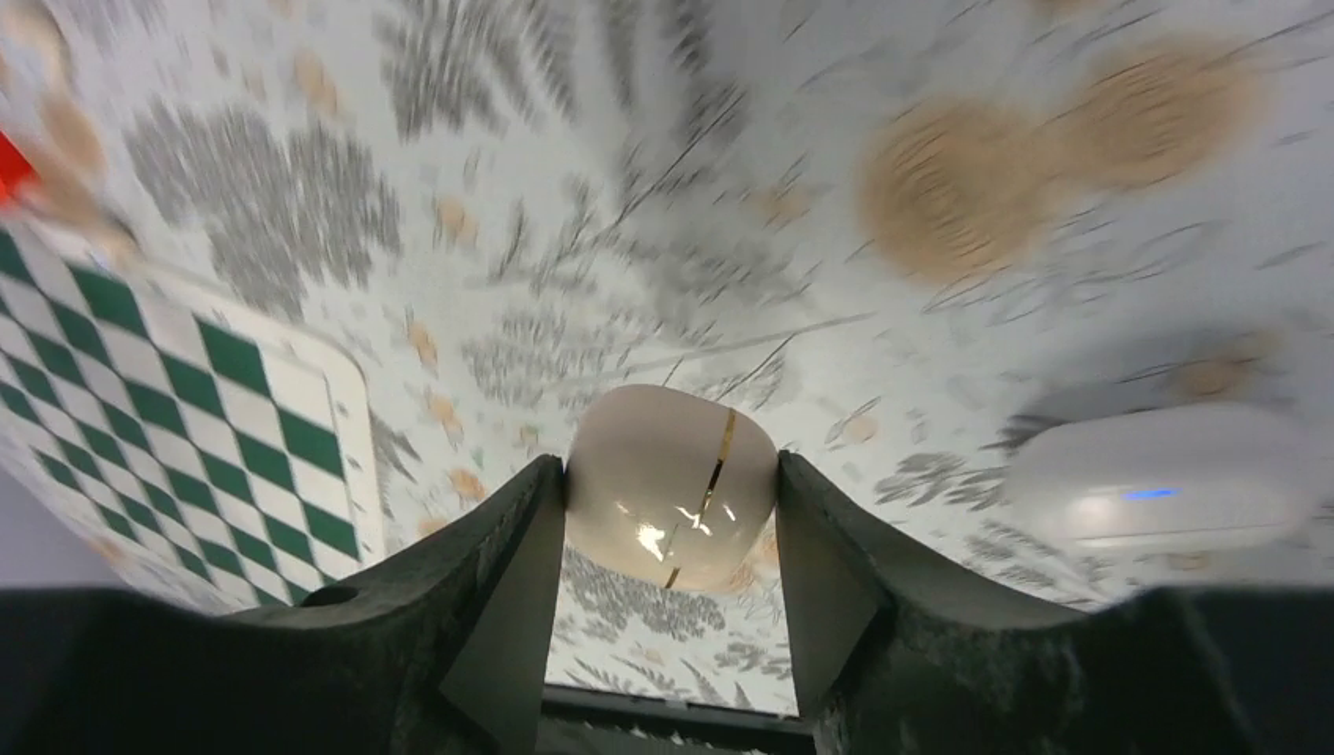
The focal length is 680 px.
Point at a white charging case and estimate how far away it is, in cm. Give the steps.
Location: (1164, 480)
Endpoints: (1153, 410), (1168, 551)
Apparent size = sqrt((1168 - 1153)**2 + (551 - 410)**2) = 142 px
Physical size ~ 3.7 cm
Distance from the camera = focal length * physical size / apparent size = 680 * 3.7 / 142 = 17.7 cm
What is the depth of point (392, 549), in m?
0.380
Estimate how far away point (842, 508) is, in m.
0.107
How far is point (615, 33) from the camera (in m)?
0.171
